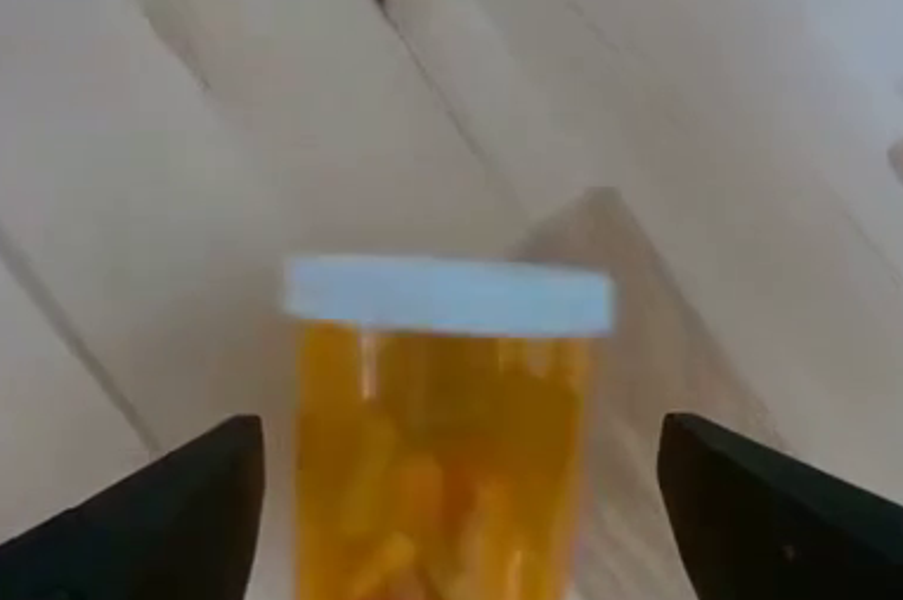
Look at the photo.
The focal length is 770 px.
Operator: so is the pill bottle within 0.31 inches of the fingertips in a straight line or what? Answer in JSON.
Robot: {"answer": false}
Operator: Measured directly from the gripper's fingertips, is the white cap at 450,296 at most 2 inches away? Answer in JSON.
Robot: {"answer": true}
